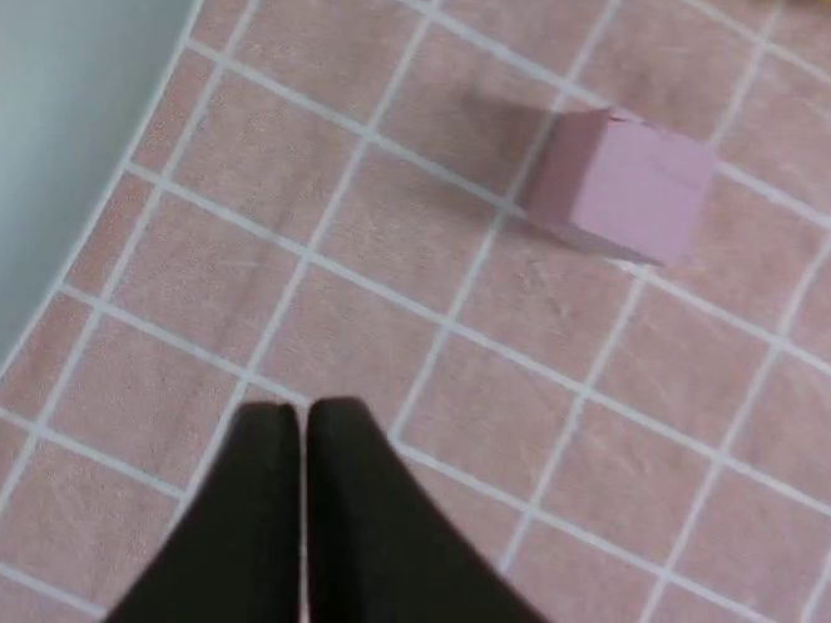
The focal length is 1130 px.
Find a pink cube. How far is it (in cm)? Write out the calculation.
Pixel: (619, 188)
Edges: (543, 154), (697, 219)
Size in pixels = sqrt((697 - 543)**2 + (219 - 154)**2) = 167 px
Real size ~ 4.7 cm
Distance = focal length * real size / size in pixels = 1130 * 4.7 / 167 = 31.8 cm
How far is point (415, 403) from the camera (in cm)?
33.7
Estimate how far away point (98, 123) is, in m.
0.311
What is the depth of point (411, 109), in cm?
33.4
